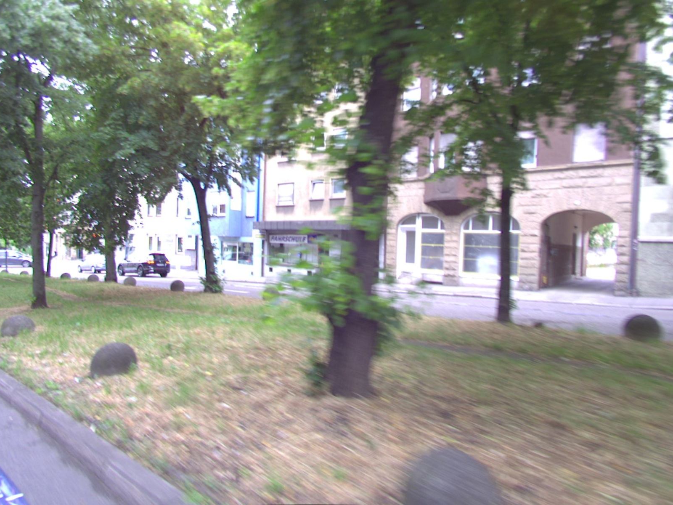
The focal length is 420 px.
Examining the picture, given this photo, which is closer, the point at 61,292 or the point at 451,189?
the point at 61,292

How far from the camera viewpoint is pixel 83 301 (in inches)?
384

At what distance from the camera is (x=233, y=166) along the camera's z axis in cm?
1233

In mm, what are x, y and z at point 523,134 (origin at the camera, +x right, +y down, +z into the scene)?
(2653, -1632, 6134)

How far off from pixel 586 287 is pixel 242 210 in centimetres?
1973

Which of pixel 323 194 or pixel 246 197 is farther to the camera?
pixel 246 197

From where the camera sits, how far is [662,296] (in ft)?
47.0

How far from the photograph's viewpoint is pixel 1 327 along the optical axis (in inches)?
260

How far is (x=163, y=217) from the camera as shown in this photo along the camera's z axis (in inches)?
1451

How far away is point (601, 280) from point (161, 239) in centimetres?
3316

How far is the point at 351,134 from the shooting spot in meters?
3.30

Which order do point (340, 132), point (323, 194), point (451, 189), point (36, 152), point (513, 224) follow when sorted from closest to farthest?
point (340, 132), point (36, 152), point (451, 189), point (513, 224), point (323, 194)

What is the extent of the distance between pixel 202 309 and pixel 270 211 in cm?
1779

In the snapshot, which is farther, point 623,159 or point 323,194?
point 323,194

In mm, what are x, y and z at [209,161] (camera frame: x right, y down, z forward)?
(-3646, -2541, 11853)

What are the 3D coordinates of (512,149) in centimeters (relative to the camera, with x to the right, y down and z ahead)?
(241, -138, 593)

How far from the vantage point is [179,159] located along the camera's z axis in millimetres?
10434

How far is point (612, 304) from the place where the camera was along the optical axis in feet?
43.3

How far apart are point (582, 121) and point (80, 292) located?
13.4 metres

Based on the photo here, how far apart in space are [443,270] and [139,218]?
1282 centimetres

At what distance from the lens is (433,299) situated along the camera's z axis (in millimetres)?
14006

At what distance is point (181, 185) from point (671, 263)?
1529 cm

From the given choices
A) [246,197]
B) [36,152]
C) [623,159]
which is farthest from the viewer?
[246,197]
